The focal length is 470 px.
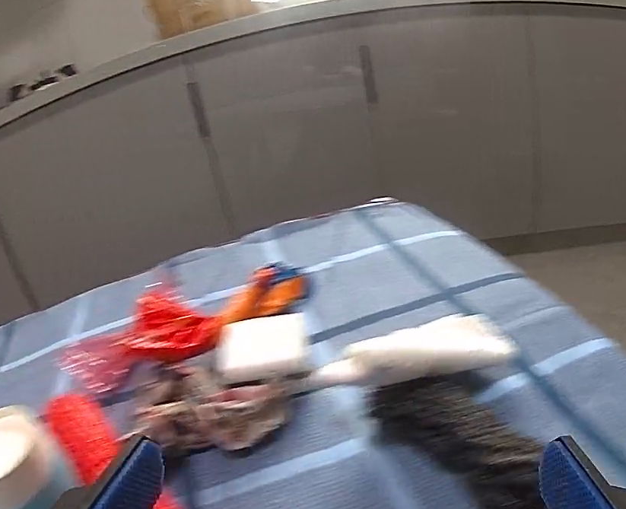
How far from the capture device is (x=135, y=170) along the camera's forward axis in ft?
4.066

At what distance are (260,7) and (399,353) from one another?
1626 mm

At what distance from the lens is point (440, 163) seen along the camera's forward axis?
118.8 centimetres

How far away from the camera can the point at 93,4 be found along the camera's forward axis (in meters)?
1.514

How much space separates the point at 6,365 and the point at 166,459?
258 mm

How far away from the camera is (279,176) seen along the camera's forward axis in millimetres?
1230

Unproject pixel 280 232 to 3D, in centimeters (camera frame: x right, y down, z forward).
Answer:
(-3.5, -2.4, 50.2)

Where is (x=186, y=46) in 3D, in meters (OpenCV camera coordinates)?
(-0.322, -0.530, 1.076)

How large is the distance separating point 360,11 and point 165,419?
3.448 ft

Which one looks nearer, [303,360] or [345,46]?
[303,360]

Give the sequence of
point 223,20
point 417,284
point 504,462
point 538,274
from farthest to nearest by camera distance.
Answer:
point 223,20 → point 538,274 → point 417,284 → point 504,462

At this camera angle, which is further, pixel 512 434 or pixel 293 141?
pixel 293 141

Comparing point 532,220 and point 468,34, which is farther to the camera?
point 532,220

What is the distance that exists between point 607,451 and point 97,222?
4.578ft

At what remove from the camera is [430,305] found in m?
0.340

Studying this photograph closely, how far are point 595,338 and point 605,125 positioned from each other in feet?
3.628

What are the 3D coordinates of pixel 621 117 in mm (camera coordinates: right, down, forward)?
(841, -411, 1067)

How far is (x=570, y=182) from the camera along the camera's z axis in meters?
1.173

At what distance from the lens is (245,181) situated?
124.3 cm

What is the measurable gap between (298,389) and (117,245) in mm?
1220

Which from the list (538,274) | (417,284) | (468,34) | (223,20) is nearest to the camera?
(417,284)

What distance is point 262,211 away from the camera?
1279 millimetres

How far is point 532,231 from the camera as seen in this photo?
125.6 cm
